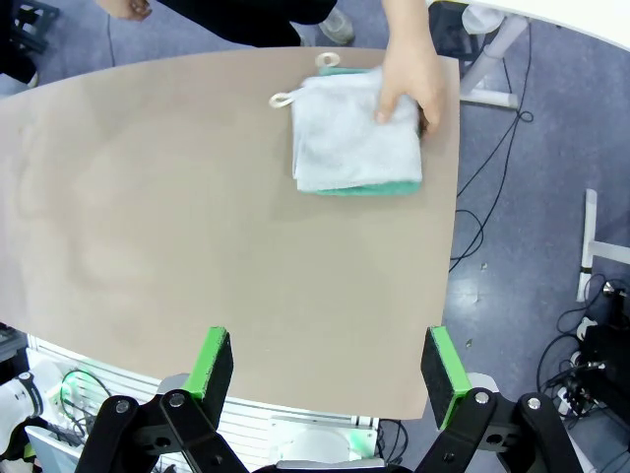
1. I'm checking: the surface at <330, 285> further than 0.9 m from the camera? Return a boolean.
false
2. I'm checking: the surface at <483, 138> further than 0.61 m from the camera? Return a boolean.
true
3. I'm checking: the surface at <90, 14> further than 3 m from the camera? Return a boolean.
false
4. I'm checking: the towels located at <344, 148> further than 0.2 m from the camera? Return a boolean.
true
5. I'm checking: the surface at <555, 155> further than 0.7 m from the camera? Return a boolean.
true
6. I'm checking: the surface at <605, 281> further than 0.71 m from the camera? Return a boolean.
true
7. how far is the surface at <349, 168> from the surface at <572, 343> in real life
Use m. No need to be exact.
The surface at <572, 343> and the surface at <349, 168> sit about 1.5 m from each other.
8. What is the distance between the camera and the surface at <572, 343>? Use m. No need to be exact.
The surface at <572, 343> is at a depth of 1.3 m.
